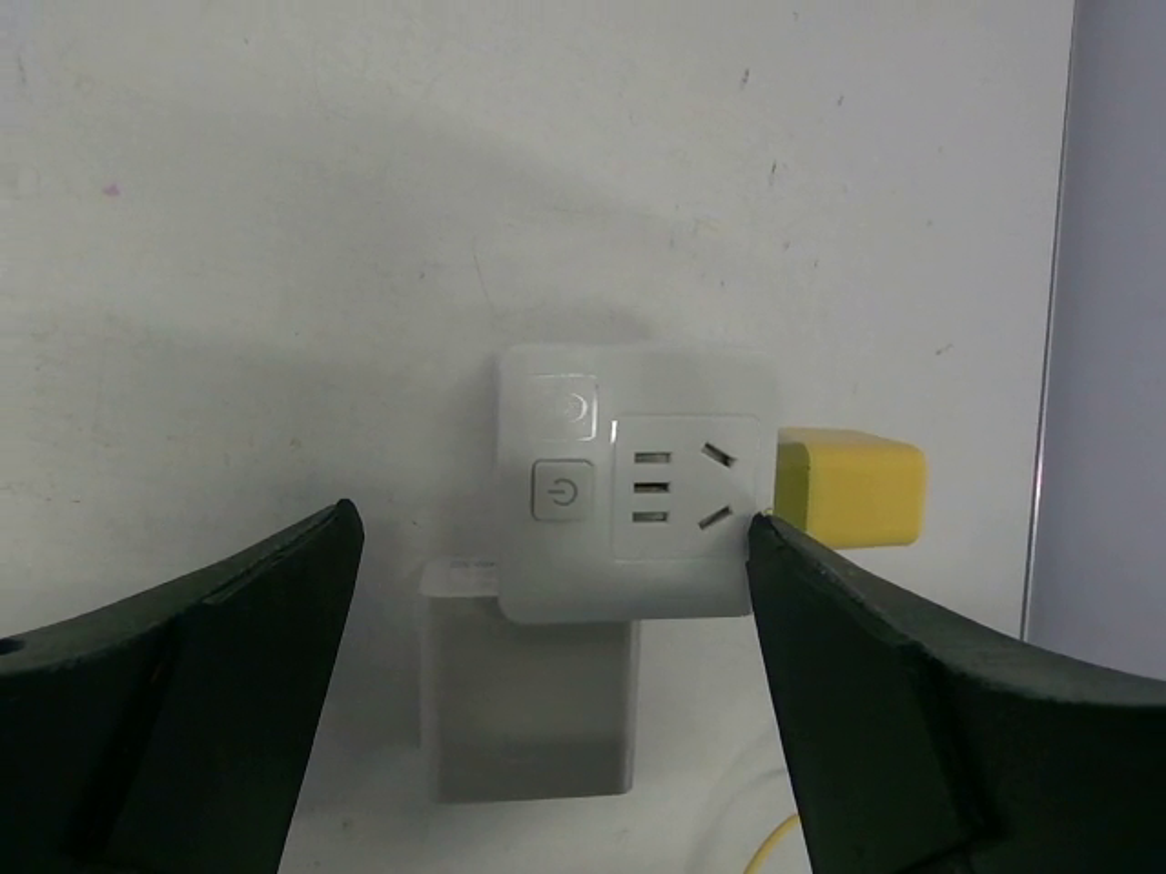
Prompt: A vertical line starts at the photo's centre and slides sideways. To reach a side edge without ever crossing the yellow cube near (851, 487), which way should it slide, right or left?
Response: Left

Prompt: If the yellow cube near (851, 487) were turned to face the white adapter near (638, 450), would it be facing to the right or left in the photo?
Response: Left

